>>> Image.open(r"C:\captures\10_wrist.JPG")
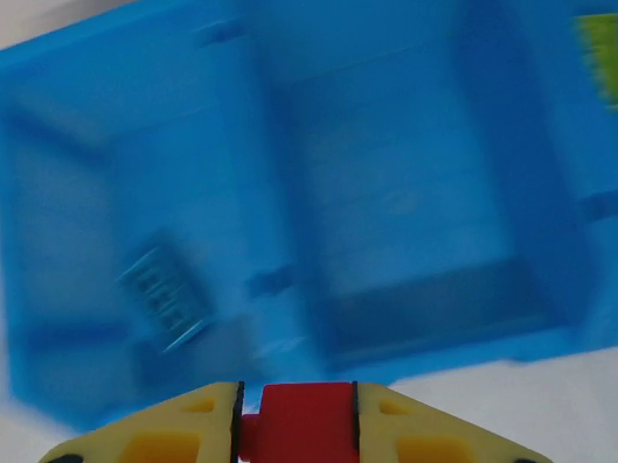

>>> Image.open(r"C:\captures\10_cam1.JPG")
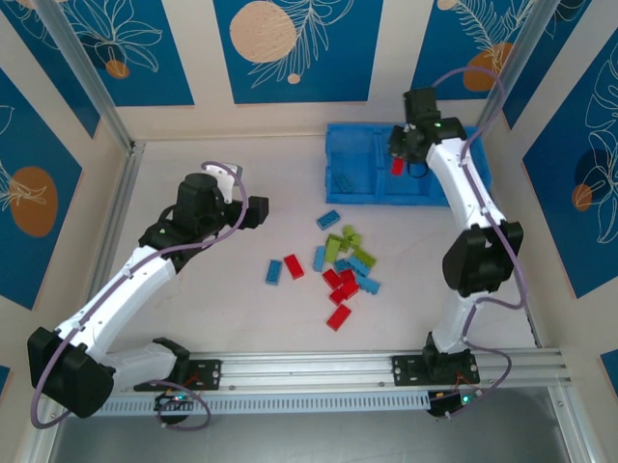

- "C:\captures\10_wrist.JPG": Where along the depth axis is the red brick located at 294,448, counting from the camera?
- Approximately 2.9 inches
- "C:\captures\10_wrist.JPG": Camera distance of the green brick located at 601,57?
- Approximately 11.8 inches
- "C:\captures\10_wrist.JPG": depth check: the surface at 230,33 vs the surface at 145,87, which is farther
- The surface at 145,87
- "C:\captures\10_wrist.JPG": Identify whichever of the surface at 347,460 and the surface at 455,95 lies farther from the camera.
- The surface at 455,95
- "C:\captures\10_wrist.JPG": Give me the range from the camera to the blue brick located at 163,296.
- Approximately 13.0 inches
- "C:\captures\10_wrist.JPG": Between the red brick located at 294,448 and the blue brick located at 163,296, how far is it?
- Approximately 10.9 inches
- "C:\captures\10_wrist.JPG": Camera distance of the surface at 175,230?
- Approximately 13.4 inches
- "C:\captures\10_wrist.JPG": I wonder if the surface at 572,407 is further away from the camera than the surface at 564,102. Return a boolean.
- True
